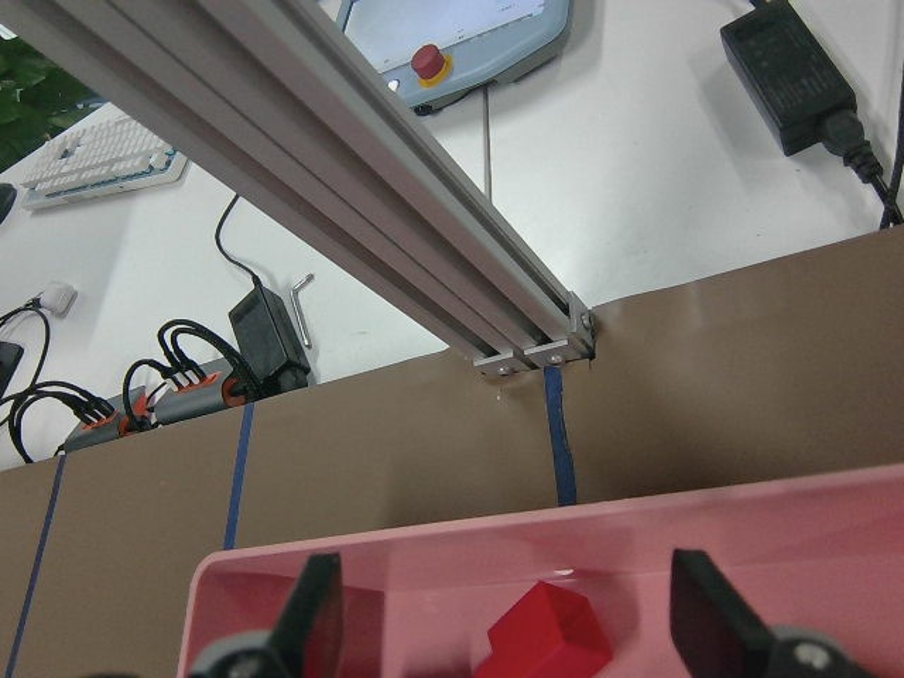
If the end effector wanted to touch the red block, how should it shift along each of its own axes? Answer in cm. No need to be exact. Spell it out.
Three centimetres right, eight centimetres down, eleven centimetres forward
